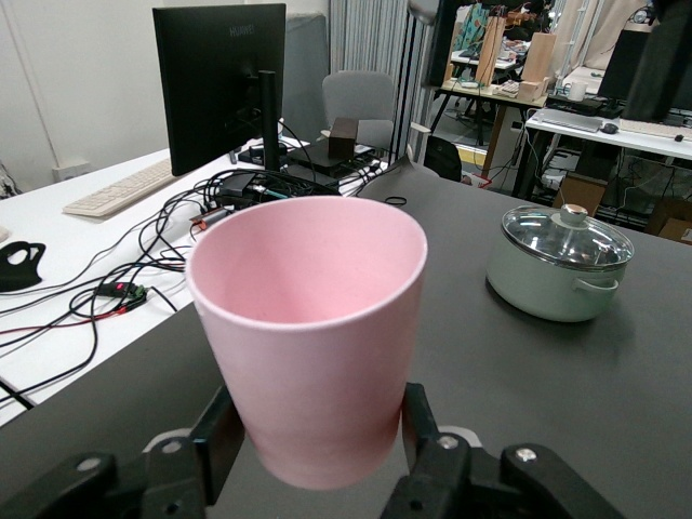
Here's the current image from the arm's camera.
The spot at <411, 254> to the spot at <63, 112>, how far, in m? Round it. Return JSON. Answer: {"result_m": 2.4}
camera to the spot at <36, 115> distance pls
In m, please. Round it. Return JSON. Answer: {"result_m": 1.9}
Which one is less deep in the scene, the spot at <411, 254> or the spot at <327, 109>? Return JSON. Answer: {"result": "spot at <411, 254>"}
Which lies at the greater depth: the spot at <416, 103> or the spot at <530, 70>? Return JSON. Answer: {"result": "spot at <530, 70>"}
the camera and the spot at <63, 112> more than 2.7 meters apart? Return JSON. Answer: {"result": false}
